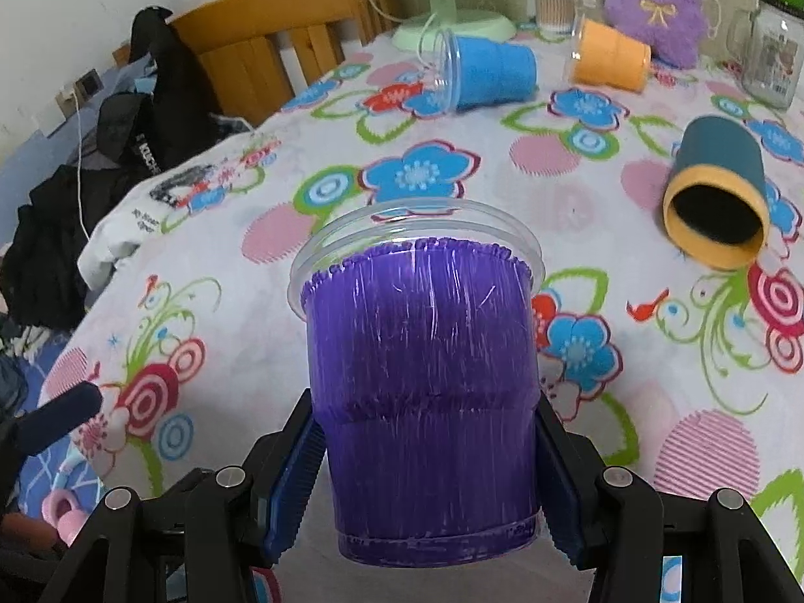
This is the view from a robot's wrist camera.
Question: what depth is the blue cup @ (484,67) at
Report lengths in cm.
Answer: That's 28.6cm.

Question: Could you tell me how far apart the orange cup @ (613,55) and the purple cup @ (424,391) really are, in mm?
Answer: Straight line: 368mm.

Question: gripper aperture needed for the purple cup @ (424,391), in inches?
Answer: Looks like 2.3in.

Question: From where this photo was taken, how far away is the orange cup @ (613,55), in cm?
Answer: About 29.4cm from the camera.

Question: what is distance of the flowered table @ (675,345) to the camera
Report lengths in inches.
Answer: Looks like 6.7in.

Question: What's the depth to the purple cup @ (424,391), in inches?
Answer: It's 3.3in away.

